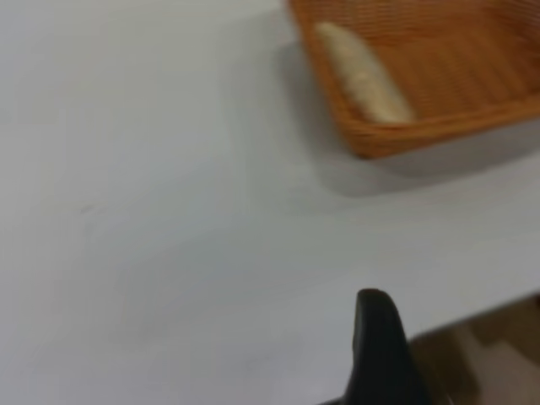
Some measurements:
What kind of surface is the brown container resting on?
A white or pale grey tabletop

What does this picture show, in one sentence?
It is a blurry view of a brown basket holding a long beige item on a pale table, with a dark gripper finger at the bottom.

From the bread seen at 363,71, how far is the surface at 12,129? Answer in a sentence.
The straight-line distance between the bread seen at 363,71 and the surface at 12,129 is 13.7 inches.

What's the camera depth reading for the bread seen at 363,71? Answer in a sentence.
Measured from the camera, the bread seen at 363,71 is 18.0 inches away.

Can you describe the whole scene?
A brown basket sits in the upper right of a pale tabletop, with a long, light beige item lying along its left side. The rest of the tabletop is mostly bare apart from a few faint marks. A dark gripper finger reaches in from the bottom edge, and the picture is blurry.

